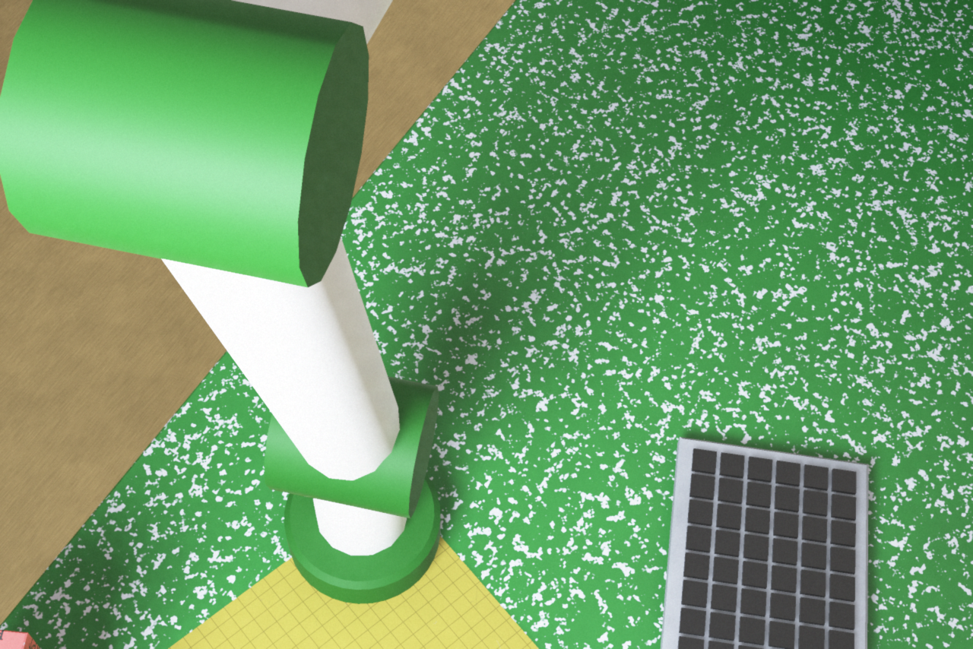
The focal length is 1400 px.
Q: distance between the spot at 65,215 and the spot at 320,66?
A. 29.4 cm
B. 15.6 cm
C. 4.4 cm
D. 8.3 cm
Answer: D.
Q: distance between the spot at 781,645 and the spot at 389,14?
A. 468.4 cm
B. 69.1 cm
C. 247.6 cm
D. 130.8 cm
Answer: D.
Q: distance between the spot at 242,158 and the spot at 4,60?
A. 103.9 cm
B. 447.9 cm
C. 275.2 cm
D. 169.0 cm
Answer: D.
